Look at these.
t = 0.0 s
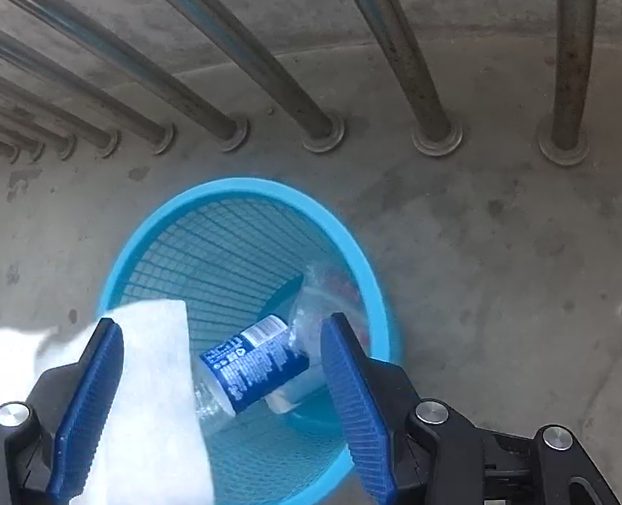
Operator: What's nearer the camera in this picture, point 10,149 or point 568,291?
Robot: Point 568,291
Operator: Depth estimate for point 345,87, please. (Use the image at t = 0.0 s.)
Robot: About 0.555 meters
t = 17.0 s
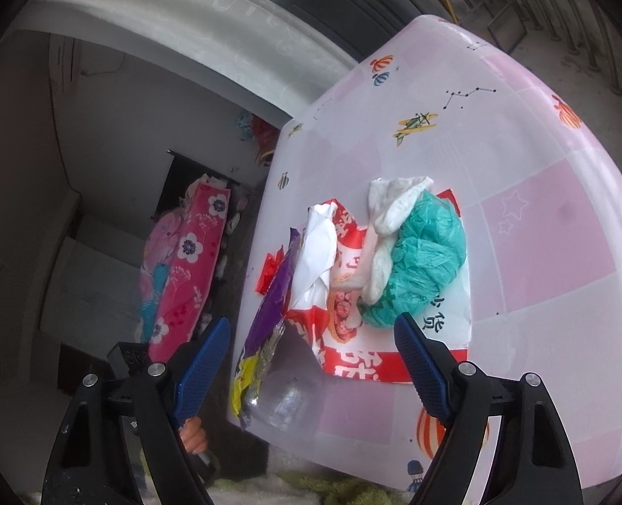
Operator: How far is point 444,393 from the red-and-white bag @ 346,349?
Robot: About 0.182 meters
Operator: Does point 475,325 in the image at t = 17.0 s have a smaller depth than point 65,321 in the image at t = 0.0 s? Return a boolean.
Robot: True
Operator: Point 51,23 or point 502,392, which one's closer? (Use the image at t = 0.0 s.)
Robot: Point 51,23
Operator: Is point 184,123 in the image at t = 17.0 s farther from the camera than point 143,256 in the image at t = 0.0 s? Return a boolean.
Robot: True
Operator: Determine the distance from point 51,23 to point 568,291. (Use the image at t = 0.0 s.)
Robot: About 0.586 meters
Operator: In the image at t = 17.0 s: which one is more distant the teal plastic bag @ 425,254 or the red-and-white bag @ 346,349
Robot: The red-and-white bag
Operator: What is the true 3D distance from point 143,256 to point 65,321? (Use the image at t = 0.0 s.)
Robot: About 0.475 meters
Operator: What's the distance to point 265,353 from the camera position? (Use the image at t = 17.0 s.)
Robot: About 0.161 meters
